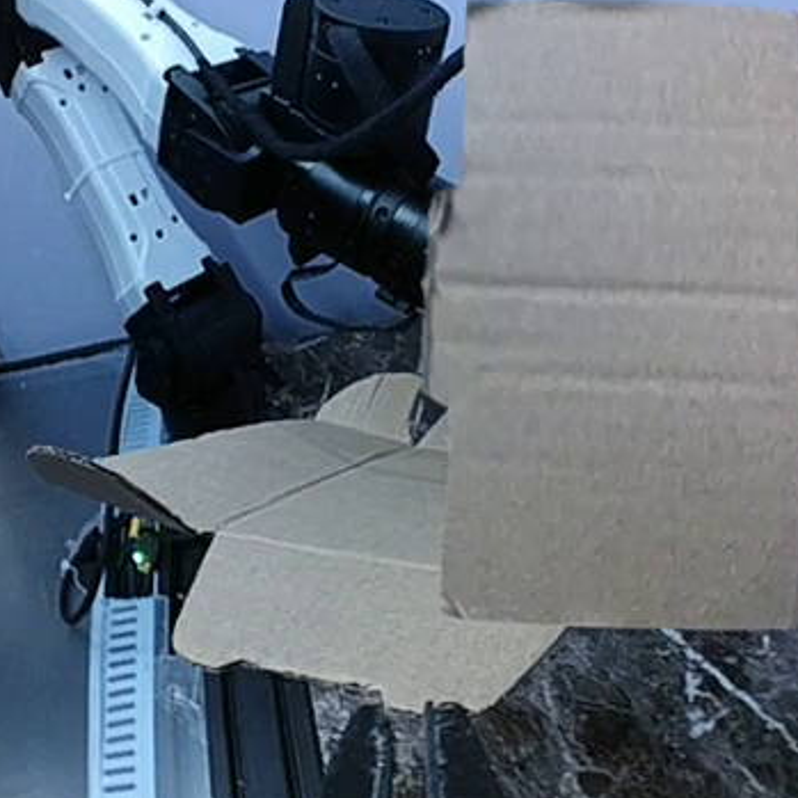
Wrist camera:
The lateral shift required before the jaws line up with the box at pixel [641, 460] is 2.9 centimetres right.
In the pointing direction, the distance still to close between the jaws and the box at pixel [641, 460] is 1.7 centimetres.
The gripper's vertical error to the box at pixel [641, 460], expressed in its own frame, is 3.2 centimetres up.
